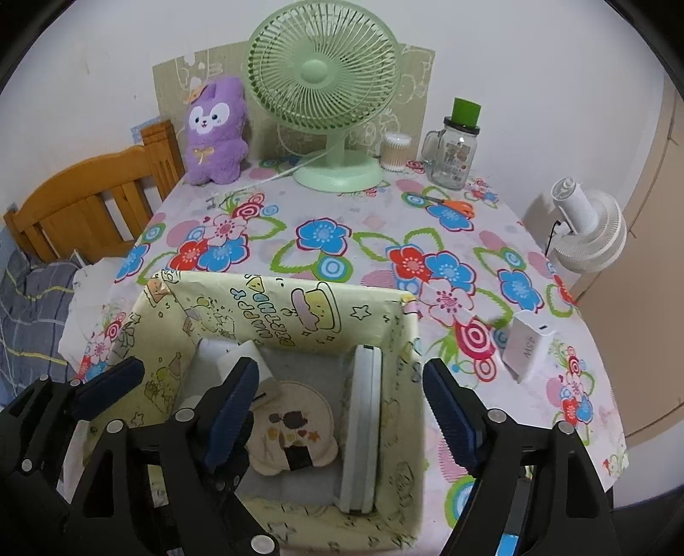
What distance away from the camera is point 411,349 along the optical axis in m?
0.142

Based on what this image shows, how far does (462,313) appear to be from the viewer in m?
0.277

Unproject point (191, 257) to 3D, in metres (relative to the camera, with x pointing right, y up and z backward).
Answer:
(-0.204, 0.049, -0.319)

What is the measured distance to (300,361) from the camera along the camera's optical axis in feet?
0.735

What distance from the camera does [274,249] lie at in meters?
0.330

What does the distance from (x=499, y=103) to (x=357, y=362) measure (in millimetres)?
670

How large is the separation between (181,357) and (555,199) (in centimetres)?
84.6

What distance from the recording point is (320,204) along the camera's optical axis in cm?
40.3

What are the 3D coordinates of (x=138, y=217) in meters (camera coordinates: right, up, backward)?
(-0.545, 0.206, -0.539)

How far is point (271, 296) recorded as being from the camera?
0.174 meters

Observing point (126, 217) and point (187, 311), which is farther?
point (126, 217)

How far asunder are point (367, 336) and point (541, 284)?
0.315m

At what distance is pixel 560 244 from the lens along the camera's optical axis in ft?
1.866

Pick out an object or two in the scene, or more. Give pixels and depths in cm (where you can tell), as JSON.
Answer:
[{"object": "floral tablecloth", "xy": [342, 239], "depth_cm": 34.6}, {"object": "white power adapter", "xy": [528, 344], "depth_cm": 20.0}, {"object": "round hedgehog-print mirror", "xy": [295, 431]}, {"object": "yellow cartoon-print box", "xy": [299, 312], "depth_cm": 18.1}]

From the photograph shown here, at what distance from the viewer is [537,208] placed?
2.173 feet

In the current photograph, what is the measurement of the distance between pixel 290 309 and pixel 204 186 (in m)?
0.425

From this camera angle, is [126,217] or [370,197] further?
[126,217]

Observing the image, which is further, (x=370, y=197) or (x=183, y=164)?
(x=183, y=164)
